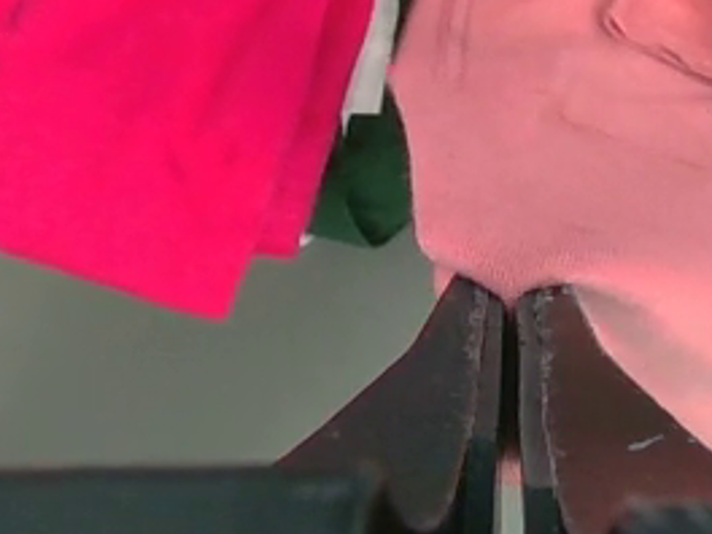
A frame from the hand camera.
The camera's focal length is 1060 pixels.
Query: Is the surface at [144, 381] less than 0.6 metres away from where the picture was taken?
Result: Yes
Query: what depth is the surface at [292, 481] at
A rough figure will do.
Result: 0.04 metres
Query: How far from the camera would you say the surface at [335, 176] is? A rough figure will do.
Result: 0.35 metres
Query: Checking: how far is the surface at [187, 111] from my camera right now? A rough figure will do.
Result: 0.29 metres
